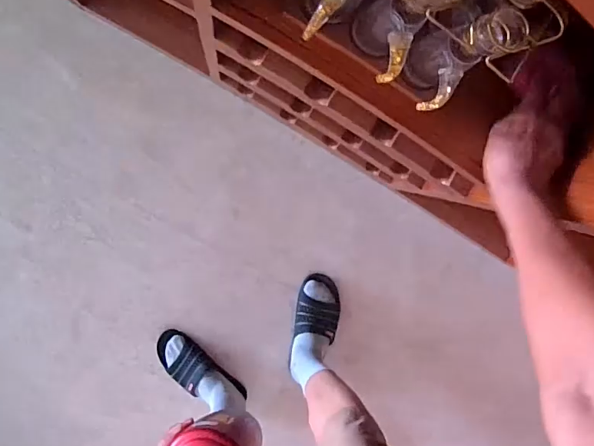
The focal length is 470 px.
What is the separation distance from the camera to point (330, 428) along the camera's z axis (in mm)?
711

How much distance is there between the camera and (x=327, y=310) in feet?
3.608

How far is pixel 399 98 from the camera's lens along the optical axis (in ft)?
1.536

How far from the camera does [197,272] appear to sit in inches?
42.66

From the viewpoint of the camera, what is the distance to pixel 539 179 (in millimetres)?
441

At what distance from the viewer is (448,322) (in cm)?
122.7

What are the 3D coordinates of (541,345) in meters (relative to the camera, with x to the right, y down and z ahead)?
(0.176, 0.089, 0.302)

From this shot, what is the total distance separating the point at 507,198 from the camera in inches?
16.28

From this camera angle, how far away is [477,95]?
0.489 m

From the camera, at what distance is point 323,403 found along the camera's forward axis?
861 mm
